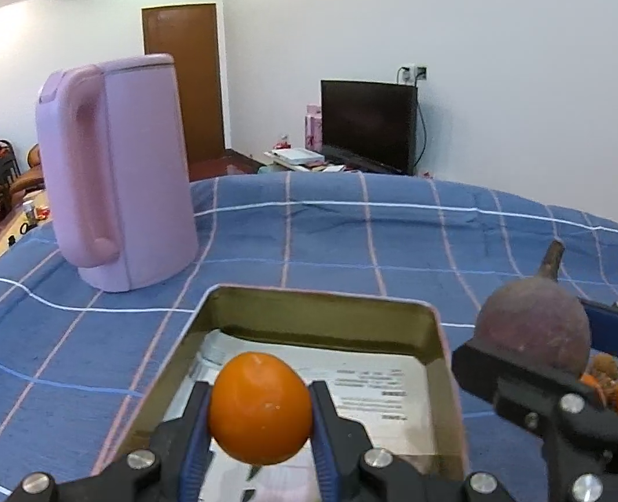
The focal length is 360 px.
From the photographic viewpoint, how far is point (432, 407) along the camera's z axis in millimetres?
186

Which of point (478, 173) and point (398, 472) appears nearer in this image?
point (398, 472)

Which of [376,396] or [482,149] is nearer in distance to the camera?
[376,396]

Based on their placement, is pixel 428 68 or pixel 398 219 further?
pixel 428 68

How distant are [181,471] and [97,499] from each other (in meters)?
0.021

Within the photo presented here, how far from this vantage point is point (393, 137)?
1648 mm

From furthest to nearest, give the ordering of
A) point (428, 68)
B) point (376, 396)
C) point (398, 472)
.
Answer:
point (428, 68) → point (376, 396) → point (398, 472)

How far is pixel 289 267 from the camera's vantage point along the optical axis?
34.5 centimetres

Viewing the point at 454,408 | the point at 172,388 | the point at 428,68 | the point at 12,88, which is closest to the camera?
the point at 454,408

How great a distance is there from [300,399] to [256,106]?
142.08 inches

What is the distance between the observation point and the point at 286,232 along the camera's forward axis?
1.290ft

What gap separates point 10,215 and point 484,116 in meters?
2.564

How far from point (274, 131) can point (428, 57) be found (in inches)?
75.00

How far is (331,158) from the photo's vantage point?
212.9 cm

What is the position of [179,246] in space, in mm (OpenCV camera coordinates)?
(-127, -6, 336)

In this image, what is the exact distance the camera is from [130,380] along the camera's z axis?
0.203 m

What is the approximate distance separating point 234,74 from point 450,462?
13.910 ft

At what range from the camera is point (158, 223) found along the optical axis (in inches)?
12.02

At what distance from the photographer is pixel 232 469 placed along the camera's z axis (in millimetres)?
153

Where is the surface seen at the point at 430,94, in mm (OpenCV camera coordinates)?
(605, -776, 1547)

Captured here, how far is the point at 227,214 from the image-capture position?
0.411 meters

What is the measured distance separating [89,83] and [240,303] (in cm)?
20.2

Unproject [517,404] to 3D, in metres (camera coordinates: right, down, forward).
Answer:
(0.060, 0.039, 0.080)
